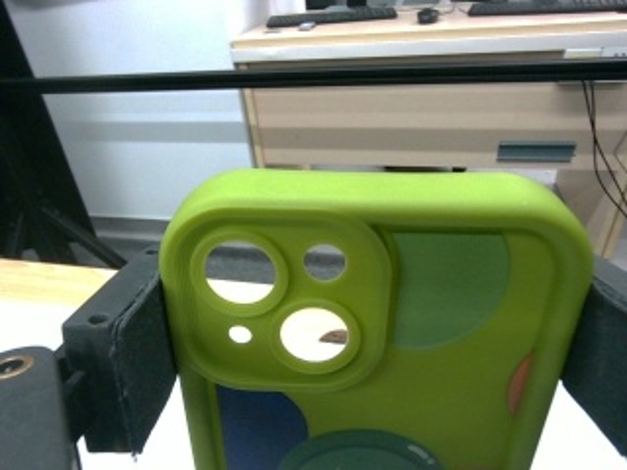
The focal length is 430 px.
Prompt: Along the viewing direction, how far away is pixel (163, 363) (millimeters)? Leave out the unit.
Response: 80

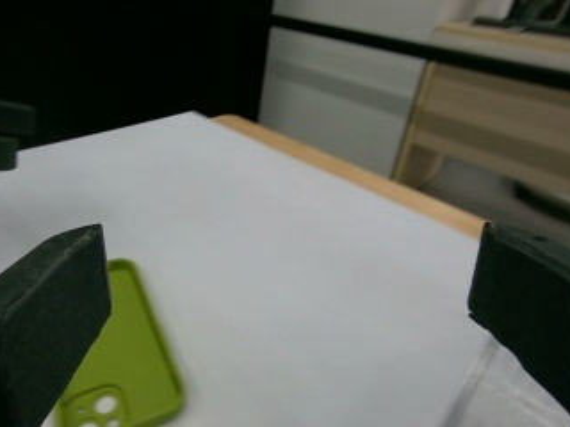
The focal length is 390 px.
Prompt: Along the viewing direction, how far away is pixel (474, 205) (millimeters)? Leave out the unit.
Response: 1851

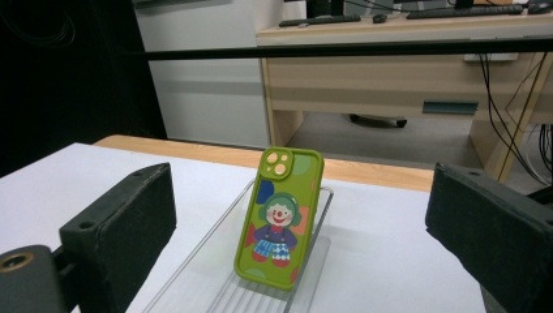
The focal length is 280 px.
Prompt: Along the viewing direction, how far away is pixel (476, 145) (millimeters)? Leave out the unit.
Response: 1655

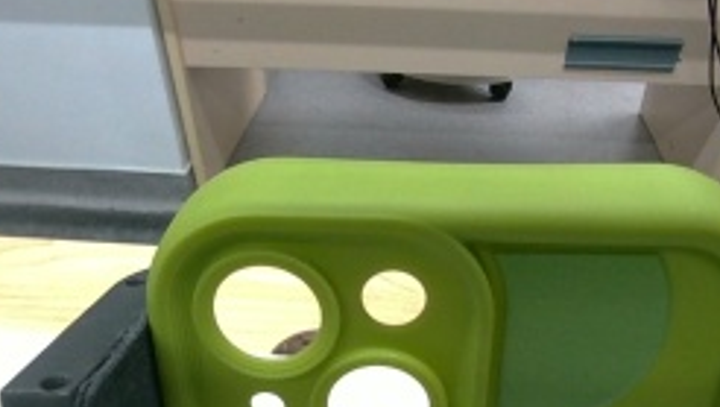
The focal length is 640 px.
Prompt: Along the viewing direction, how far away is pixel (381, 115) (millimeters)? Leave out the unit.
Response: 1887

